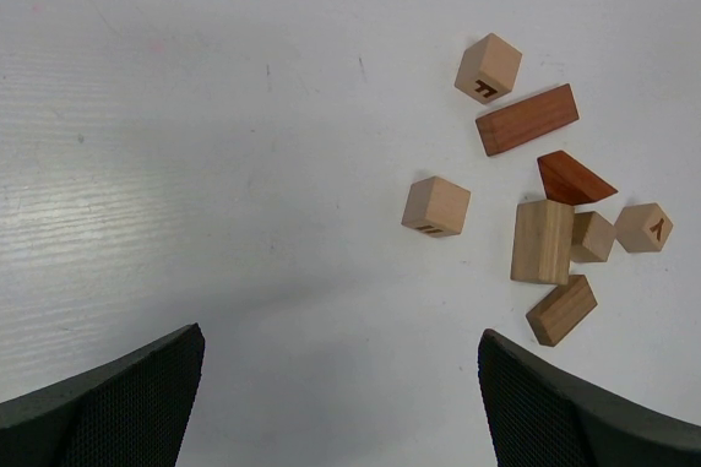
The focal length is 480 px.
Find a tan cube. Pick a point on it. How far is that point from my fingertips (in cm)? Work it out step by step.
Where the fingertips would meet: at (336, 337), depth ≈ 14.9 cm
Tan cube: at (645, 227), depth ≈ 39.1 cm
Forward = object depth − fingertip depth = 39.1 − 14.9 = 24.2 cm
Right of the fingertips ≈ 24.4 cm
Down from the fingertips ≈ -6.1 cm
Total distance = √(forward² + right² + down²) = √(24.2² + 24.4² + (-6.1)²) = 34.9 cm
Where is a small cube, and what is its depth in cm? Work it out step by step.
Location: (435, 212)
Opposite edges: (407, 199), (464, 214)
Size in the image = √((464 − 407)² + (214 − 199)²) = 59 px
True size ≈ 3.9 cm
Distance from the camera = focal length × true size / size in the image = 480 × 3.9 / 59 = 31.7 cm
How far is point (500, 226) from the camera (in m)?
0.362
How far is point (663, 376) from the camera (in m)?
0.447
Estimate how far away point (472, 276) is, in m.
0.352
